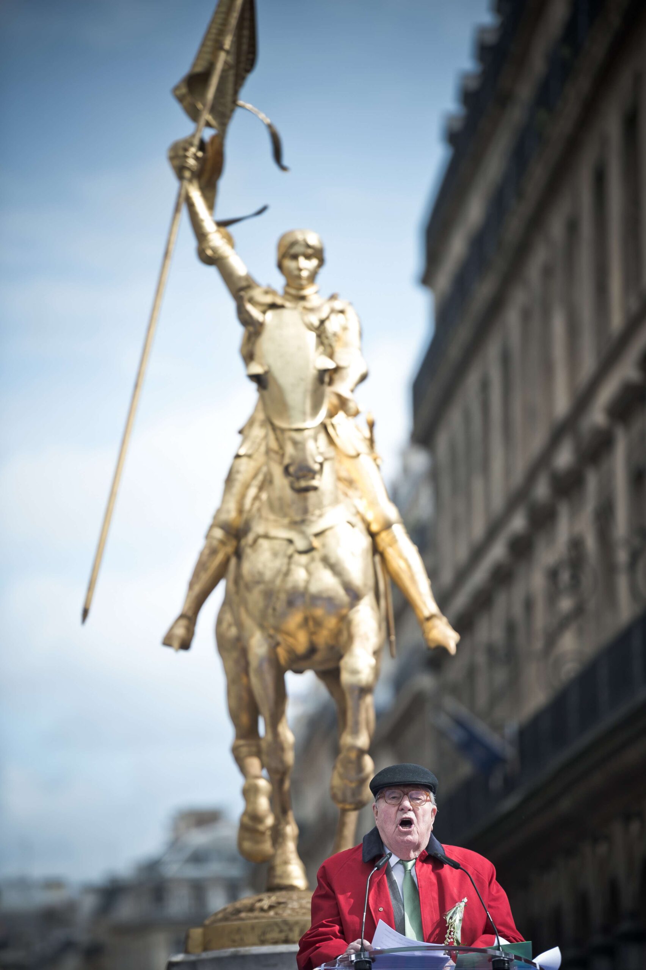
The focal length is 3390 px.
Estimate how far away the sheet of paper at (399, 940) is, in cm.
960.0
